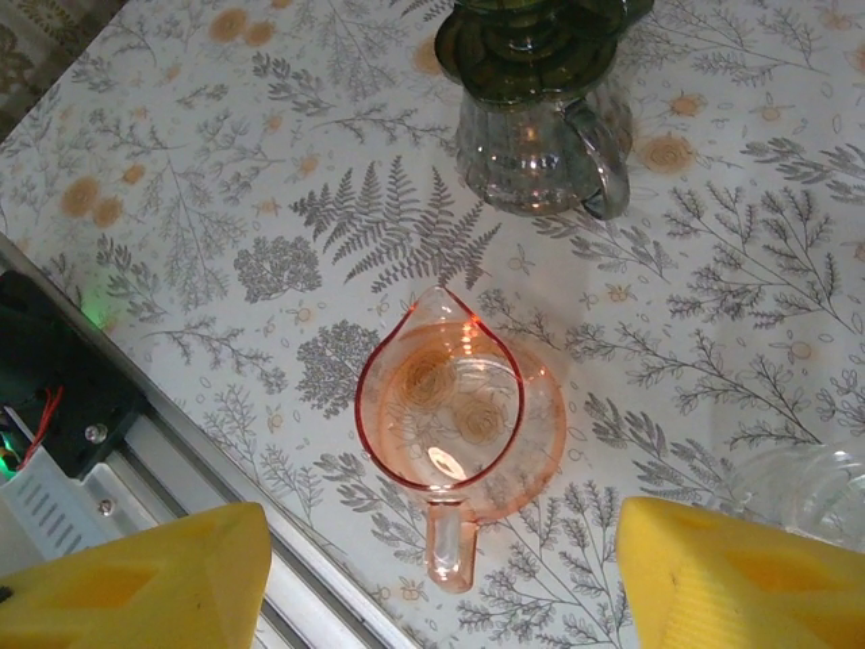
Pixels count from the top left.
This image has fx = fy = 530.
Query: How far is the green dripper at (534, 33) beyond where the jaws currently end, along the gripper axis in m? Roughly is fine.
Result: 0.20 metres
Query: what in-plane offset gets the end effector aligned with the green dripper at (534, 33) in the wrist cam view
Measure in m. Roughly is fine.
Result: Right by 0.04 metres / up by 0.09 metres
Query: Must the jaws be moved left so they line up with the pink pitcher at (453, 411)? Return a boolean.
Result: False
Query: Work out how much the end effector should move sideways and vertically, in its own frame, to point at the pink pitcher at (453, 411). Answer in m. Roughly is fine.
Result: Right by 0.01 metres / down by 0.11 metres
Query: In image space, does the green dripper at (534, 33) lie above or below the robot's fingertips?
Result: Above
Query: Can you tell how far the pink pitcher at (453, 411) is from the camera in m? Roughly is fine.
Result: 0.31 metres
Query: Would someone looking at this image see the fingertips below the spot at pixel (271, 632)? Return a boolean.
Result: False
